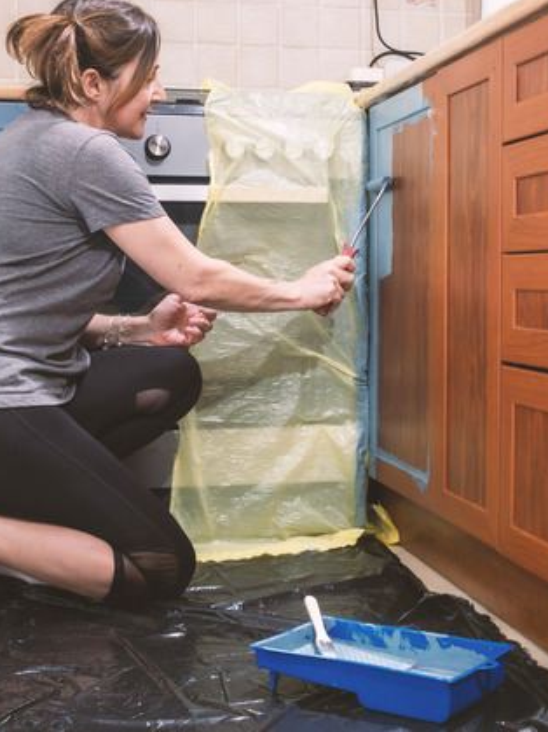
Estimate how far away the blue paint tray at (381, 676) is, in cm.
127.6
